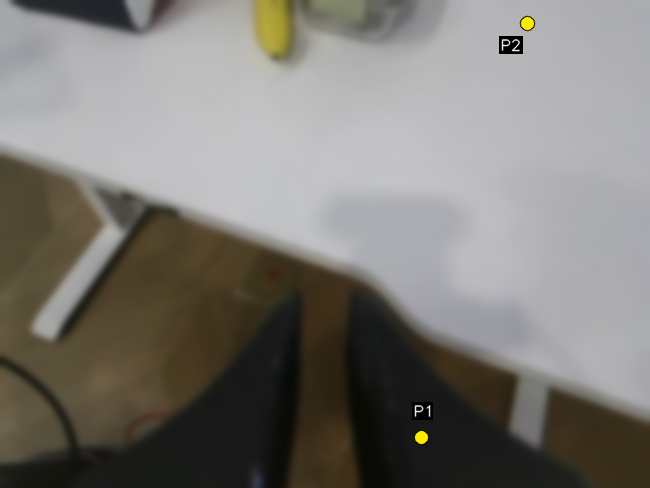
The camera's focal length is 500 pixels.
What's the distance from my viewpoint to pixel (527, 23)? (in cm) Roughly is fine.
47cm

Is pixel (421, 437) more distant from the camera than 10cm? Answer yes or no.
no

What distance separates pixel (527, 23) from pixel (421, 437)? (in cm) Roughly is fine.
49cm

